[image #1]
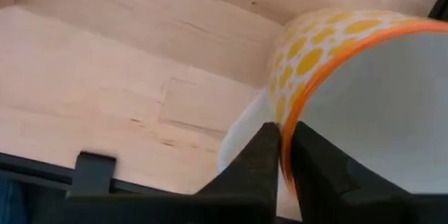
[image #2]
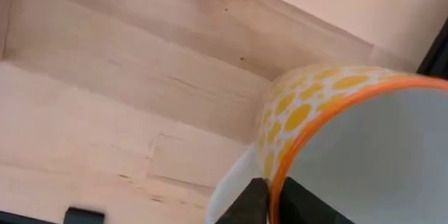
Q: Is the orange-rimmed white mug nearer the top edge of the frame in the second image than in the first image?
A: no
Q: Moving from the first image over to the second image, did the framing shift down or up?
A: up
